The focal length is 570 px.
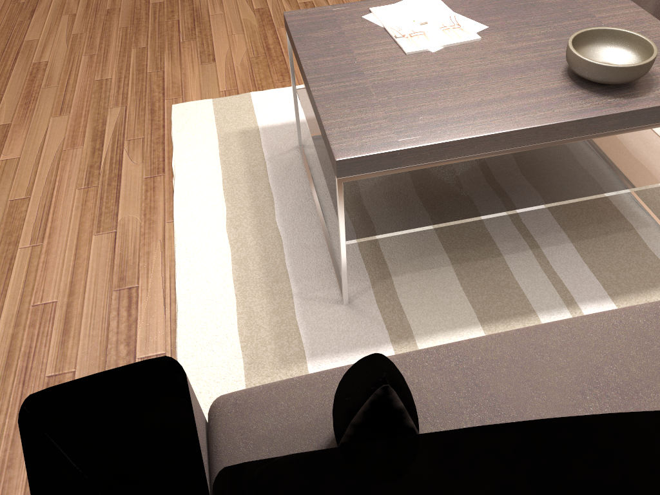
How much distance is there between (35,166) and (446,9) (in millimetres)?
1717

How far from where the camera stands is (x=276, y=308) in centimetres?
176

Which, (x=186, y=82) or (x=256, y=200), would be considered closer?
(x=256, y=200)

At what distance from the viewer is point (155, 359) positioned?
87 cm

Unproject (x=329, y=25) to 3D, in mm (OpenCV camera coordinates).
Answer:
(-1, -720, 1852)

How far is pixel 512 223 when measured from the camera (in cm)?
196

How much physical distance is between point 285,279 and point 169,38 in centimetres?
190

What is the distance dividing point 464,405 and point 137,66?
2.61 metres

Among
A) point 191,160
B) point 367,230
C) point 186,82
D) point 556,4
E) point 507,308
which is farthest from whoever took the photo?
point 186,82

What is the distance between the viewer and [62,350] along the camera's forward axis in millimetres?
1699

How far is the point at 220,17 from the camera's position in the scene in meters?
3.25

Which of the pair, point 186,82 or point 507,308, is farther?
point 186,82

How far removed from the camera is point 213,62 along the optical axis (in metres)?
2.88

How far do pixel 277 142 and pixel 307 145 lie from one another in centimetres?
13

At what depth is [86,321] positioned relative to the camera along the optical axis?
177cm

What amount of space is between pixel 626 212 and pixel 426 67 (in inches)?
35.7

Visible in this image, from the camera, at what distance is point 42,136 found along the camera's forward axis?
8.19 ft

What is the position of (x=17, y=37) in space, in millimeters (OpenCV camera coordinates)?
(-1754, -1182, 3210)

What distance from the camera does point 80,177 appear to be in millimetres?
2279

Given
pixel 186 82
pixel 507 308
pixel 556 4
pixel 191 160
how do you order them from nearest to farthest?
pixel 507 308 → pixel 556 4 → pixel 191 160 → pixel 186 82

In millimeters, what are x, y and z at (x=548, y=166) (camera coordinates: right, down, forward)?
(670, -248, 1751)

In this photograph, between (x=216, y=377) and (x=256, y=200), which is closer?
(x=216, y=377)

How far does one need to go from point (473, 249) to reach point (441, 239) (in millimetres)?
109
